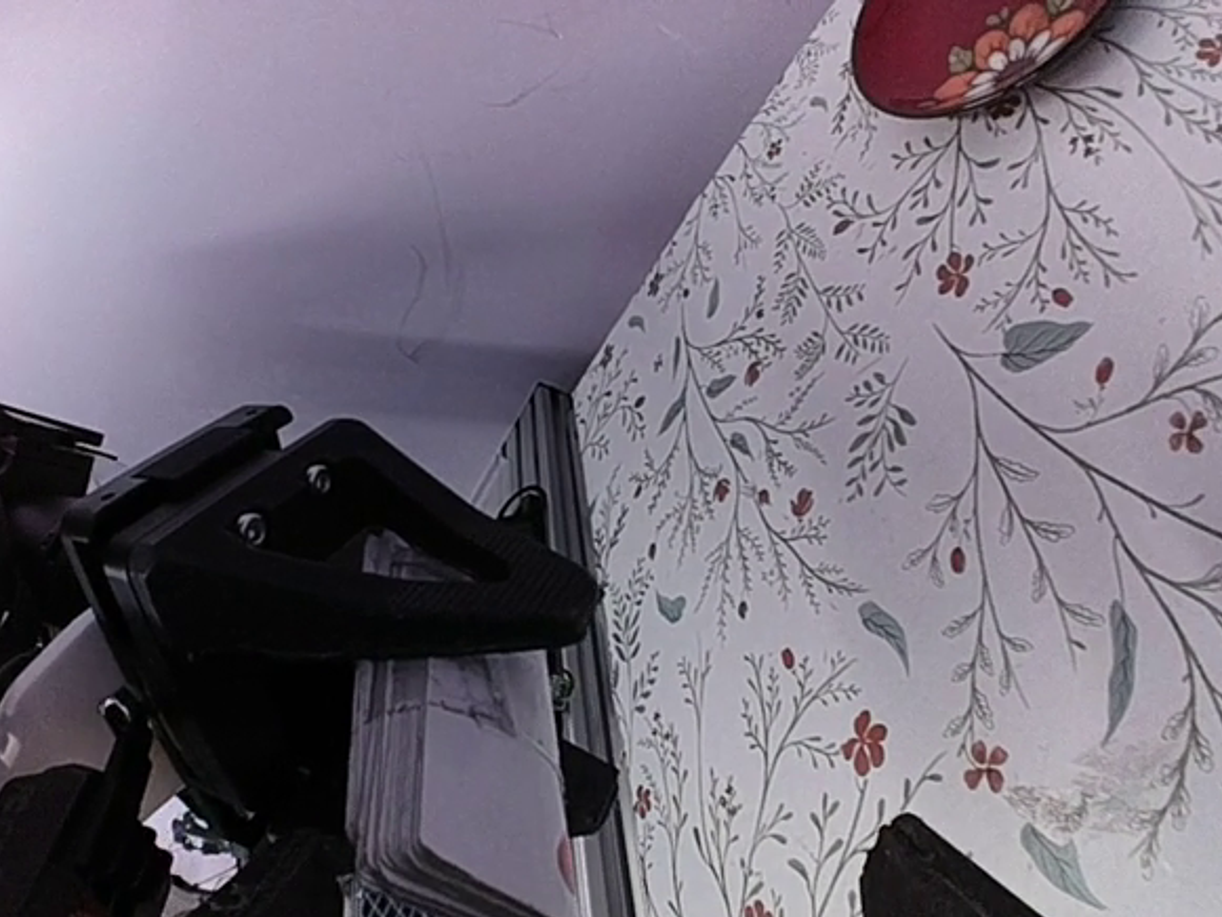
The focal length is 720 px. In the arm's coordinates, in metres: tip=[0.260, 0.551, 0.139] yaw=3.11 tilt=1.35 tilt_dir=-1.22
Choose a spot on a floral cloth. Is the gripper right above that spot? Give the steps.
Floral cloth: pixel (926, 526)
Where the gripper would land: (602, 867)
Error right in the picture ≈ -0.001 m
Error up in the picture ≈ 0.108 m
Picture right, in the arm's axes = (cos(yaw), sin(yaw)) = (cos(3.11), sin(3.11)) = (-1.000, 0.032)
Picture up, in the arm's axes = (-sin(yaw), cos(yaw)) = (-0.032, -1.000)
Move = error right · picture right + error up · picture up = -0.001 · (-1.000, 0.032) + 0.108 · (-0.032, -1.000) = (-0.002, -0.108) m
Goal = tip + move = (0.260, 0.551) + (-0.002, -0.108) = (0.258, 0.443) m
Distance to move = √((-0.002)² + (-0.108)²) = 0.108 m
Lined up (within 0.02 m)? 0.108 ≥ 0.02, so no
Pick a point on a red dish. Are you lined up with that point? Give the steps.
Red dish: pixel (968, 51)
Where the gripper would land: (602, 867)
Error right in the picture ≈ 0.120 m
Error up in the picture ≈ 0.263 m
Picture right, in the arm's axes = (cos(yaw), sin(yaw)) = (cos(3.11), sin(3.11)) = (-1.000, 0.032)
Picture up, in the arm's axes = (-sin(yaw), cos(yaw)) = (-0.032, -1.000)
Move = error right · picture right + error up · picture up = 0.120 · (-1.000, 0.032) + 0.263 · (-0.032, -1.000) = (-0.128, -0.259) m
Goal = tip + move = (0.260, 0.551) + (-0.128, -0.259) = (0.132, 0.292) m
Distance to move = √((-0.128)² + (-0.259)²) = 0.289 m
Lined up (within 0.02 m)? 0.289 ≥ 0.02, so no
